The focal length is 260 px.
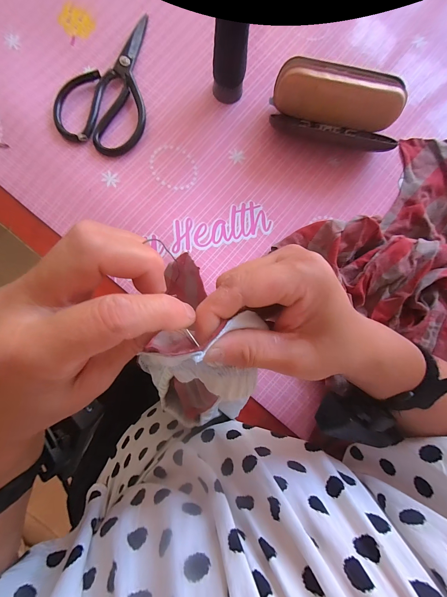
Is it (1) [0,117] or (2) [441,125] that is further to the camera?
(2) [441,125]

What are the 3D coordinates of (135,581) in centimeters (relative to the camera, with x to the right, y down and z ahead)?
(-6.0, 19.1, 17.6)

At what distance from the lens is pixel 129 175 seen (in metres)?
0.331

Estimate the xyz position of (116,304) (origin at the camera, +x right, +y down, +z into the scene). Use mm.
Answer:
(-44, 2, 107)

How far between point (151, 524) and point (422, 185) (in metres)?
0.487

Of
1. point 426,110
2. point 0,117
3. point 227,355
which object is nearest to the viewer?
point 227,355

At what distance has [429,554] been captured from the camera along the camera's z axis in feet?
0.539

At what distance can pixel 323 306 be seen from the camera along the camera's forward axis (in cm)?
13.9

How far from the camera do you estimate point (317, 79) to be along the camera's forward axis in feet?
0.977

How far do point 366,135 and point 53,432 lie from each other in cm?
48.1

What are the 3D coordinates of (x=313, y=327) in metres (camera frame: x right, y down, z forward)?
(0.050, 0.016, 0.143)

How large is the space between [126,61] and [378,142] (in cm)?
34.1

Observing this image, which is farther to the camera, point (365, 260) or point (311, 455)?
point (365, 260)

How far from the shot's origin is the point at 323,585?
0.144m

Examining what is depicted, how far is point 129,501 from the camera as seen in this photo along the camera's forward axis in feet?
0.817

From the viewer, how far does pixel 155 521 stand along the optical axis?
8.40 inches

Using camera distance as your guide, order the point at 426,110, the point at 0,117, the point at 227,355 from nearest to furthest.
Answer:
the point at 227,355
the point at 0,117
the point at 426,110

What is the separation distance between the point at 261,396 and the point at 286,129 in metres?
0.346

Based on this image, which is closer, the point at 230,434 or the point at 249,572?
the point at 249,572

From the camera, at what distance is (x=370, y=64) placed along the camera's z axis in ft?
1.176

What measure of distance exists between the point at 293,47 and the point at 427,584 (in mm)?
546

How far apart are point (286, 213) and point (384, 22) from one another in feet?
1.001

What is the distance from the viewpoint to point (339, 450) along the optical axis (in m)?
0.306
